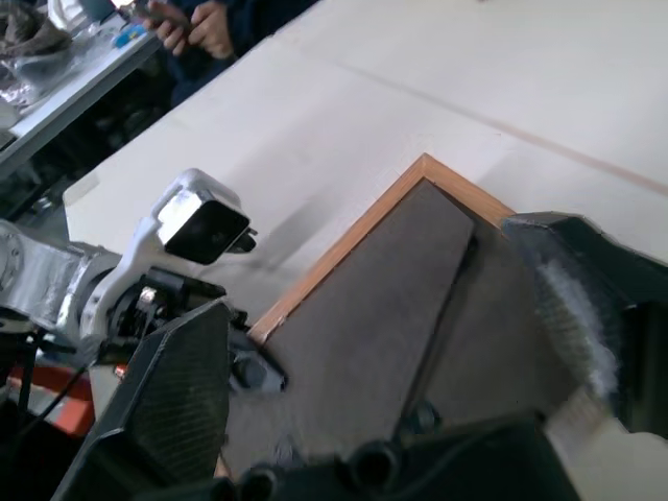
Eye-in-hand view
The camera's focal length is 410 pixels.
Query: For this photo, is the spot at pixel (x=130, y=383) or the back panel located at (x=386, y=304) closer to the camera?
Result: spot at pixel (x=130, y=383)
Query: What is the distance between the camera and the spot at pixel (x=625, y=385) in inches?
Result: 2.5
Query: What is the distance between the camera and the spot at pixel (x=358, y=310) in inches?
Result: 8.1
